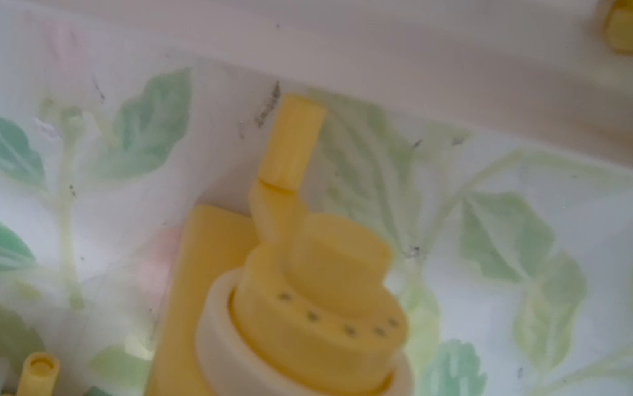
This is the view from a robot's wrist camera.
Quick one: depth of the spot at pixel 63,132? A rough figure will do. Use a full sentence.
The spot at pixel 63,132 has a depth from the camera of 11 cm.
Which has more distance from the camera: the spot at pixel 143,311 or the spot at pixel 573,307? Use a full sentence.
Comparing how far the spot at pixel 573,307 and the spot at pixel 143,311 are from the camera, the farther is the spot at pixel 573,307.
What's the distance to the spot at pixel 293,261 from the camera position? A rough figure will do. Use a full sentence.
The spot at pixel 293,261 is at a depth of 7 cm.
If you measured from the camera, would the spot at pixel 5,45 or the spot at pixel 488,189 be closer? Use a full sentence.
When the spot at pixel 5,45 and the spot at pixel 488,189 are compared by distance to the camera, the closer is the spot at pixel 5,45.
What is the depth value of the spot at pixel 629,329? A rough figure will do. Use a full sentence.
The spot at pixel 629,329 lies at roughly 17 cm from the camera.
